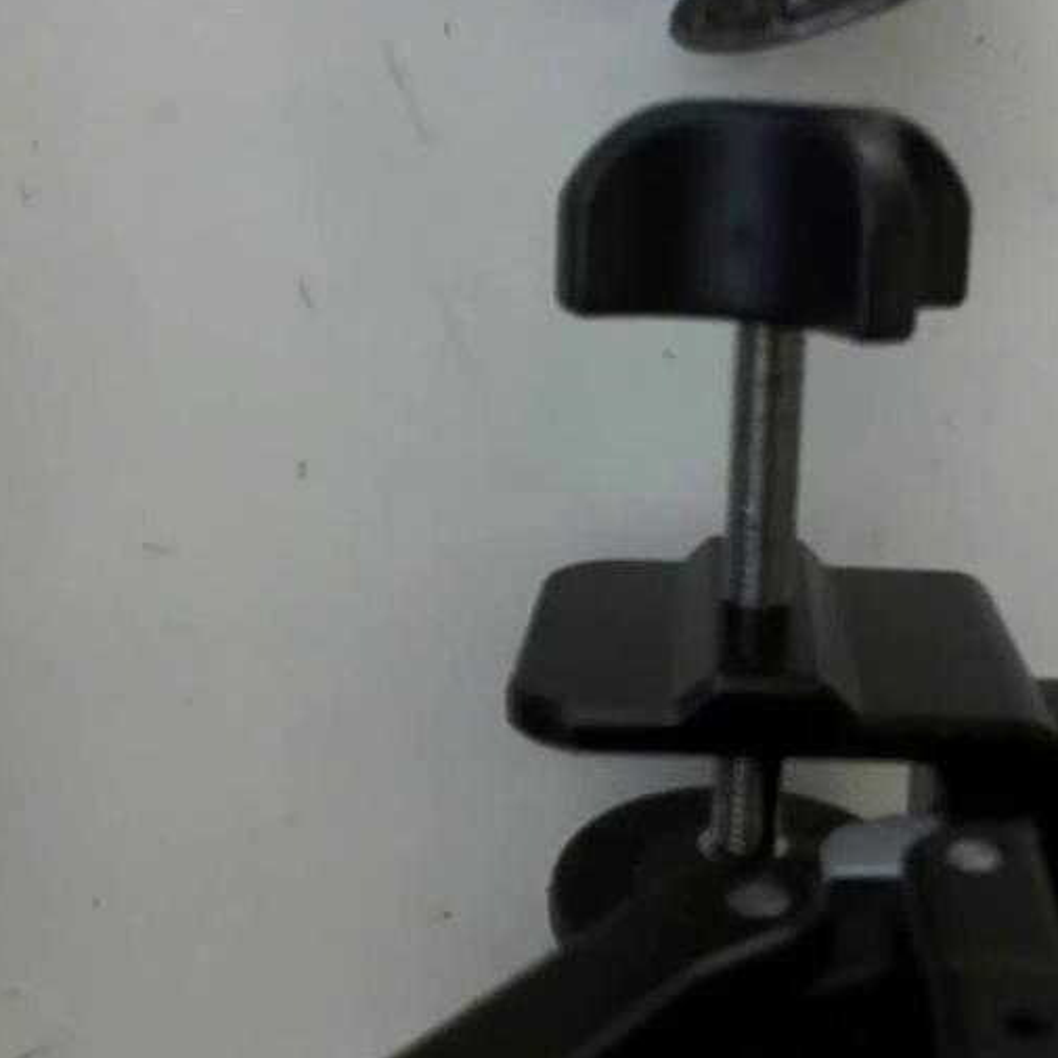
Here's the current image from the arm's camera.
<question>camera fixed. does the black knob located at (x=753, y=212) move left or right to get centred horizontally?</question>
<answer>Left</answer>
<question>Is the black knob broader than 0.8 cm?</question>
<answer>Yes</answer>
